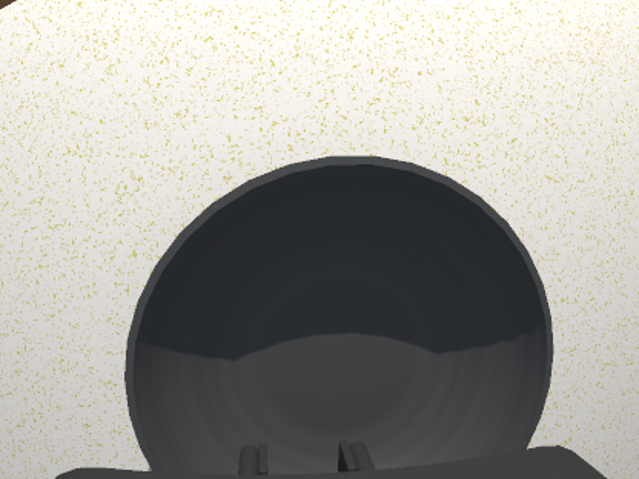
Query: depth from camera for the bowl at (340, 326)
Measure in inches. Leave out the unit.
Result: 7.5
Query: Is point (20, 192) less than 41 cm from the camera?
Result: yes
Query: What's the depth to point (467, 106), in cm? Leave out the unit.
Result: 19.7
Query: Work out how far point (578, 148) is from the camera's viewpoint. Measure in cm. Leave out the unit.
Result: 20.5
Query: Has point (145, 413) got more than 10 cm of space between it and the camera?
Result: yes
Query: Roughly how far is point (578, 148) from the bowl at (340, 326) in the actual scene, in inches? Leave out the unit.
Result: 5.7
